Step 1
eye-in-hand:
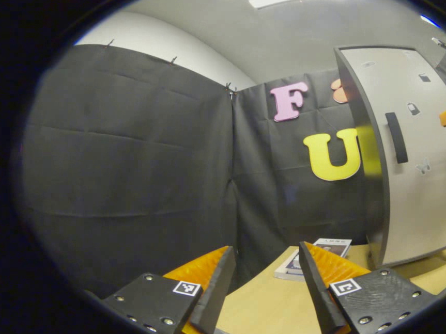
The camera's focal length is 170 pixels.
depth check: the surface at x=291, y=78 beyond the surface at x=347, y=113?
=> Yes
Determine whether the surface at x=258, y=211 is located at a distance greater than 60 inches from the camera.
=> No
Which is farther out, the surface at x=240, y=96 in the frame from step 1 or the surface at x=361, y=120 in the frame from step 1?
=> surface at x=240, y=96 in the frame from step 1
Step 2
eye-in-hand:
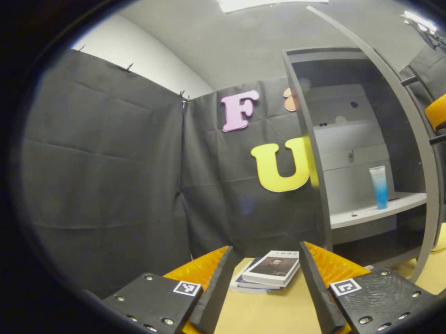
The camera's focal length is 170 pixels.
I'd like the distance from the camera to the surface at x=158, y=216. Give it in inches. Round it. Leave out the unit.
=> 35
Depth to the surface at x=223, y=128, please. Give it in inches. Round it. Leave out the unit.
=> 44
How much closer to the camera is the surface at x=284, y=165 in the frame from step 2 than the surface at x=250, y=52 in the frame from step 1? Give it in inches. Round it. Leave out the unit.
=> 36
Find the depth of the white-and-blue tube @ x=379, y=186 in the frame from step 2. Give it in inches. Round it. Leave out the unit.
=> 12
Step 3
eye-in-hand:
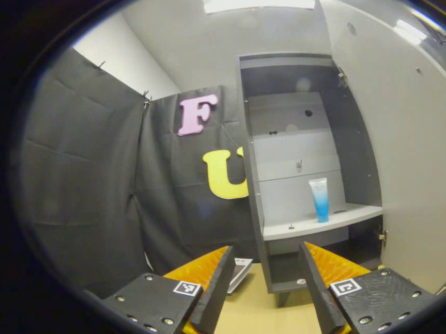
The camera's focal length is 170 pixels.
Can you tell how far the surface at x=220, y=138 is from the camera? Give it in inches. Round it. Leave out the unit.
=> 40
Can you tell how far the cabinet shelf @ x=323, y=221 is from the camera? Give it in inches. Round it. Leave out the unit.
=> 15
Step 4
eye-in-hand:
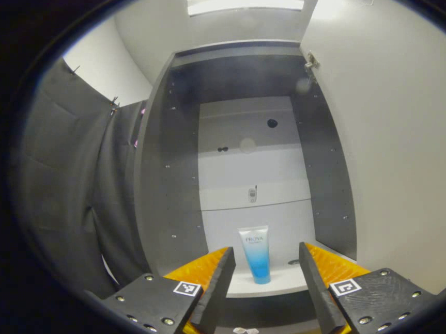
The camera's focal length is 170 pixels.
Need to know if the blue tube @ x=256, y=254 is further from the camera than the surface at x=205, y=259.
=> Yes
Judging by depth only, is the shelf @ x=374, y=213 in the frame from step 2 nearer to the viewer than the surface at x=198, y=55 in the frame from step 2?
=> Yes
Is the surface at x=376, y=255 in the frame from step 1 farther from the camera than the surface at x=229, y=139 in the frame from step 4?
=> No
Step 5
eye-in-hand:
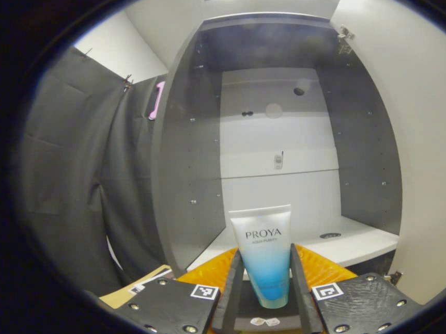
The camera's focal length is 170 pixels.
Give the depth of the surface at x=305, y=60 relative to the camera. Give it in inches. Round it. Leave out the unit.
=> 17
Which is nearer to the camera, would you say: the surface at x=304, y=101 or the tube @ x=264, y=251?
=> tube @ x=264, y=251
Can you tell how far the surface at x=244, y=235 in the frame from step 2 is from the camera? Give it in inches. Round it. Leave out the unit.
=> 37
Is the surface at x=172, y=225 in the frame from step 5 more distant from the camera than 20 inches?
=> No
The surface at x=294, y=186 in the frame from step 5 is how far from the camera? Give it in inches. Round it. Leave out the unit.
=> 18
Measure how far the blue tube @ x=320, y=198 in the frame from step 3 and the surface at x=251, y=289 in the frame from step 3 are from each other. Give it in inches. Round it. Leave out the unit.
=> 21
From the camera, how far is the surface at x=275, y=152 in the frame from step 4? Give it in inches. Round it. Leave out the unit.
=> 21
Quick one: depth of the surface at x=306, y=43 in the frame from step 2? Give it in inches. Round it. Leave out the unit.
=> 55
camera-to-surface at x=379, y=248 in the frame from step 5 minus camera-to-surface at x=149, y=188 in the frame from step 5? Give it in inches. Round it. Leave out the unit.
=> -27
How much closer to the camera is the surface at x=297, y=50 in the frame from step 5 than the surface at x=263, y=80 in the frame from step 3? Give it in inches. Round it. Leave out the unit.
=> 8
